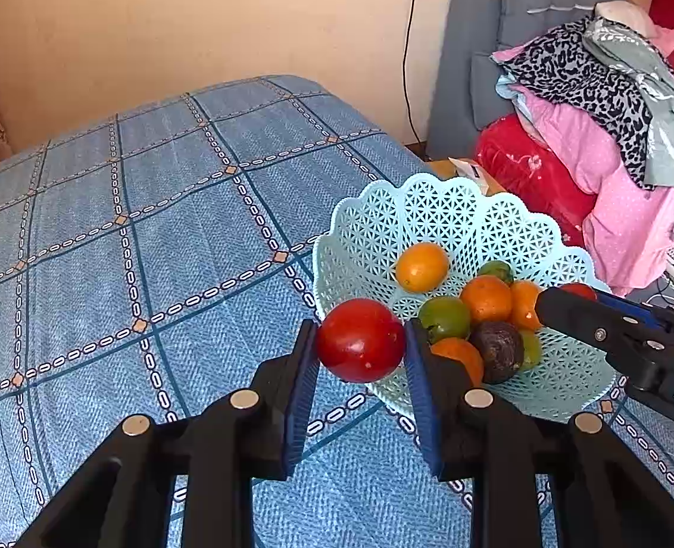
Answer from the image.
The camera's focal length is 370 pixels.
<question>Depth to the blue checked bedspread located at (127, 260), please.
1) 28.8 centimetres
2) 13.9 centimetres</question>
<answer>1)</answer>
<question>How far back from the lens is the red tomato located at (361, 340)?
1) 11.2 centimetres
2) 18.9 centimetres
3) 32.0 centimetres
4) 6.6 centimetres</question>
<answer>1)</answer>
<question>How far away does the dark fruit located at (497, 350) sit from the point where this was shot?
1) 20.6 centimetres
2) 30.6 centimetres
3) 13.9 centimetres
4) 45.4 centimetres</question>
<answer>1)</answer>
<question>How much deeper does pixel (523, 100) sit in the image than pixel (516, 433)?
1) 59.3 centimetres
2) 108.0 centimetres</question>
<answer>2)</answer>
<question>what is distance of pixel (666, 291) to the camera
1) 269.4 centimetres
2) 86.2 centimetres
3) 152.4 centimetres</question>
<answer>2)</answer>
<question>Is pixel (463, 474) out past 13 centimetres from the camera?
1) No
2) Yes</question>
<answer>1)</answer>
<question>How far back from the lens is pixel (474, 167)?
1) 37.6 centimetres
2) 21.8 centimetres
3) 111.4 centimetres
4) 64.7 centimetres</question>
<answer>3)</answer>
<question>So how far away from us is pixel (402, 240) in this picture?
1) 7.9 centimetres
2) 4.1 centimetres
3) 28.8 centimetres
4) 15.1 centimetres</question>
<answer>3)</answer>
